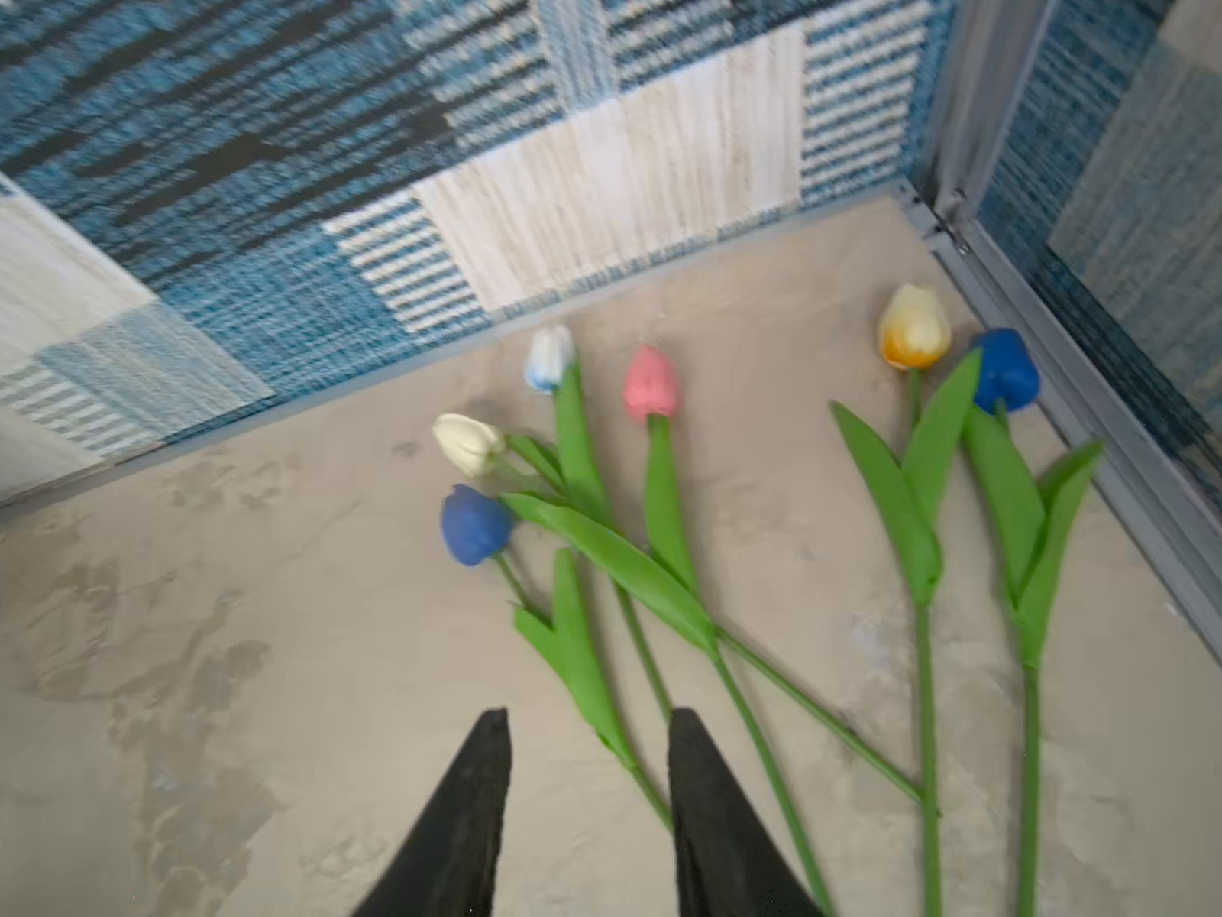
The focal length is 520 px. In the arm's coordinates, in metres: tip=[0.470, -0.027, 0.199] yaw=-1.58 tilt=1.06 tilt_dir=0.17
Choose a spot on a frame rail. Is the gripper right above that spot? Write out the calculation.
Frame rail: at (1133, 491)
Going straight down, the gripper lands at: (699, 779)
Gap right in the picture: about 0.231 m
Gap up in the picture: about 0.116 m
Picture right, in the arm's axes = (cos(yaw), sin(yaw)) = (cos(-1.58), sin(-1.58)) = (-0.009, -1.000)
Picture up, in the arm's axes = (-sin(yaw), cos(yaw)) = (1.000, -0.009)
Move = gap right * picture right + gap up * picture up = 0.231 * (-0.009, -1.000) + 0.116 * (1.000, -0.009) = (0.114, -0.232) m
Goal = tip + move = (0.470, -0.027) + (0.114, -0.232) = (0.584, -0.259) m
Length of the move = sqrt(0.114^2 + (-0.232)^2) = 0.258 m
Lined up (within 0.02 m)? 0.258 >= 0.02, so no
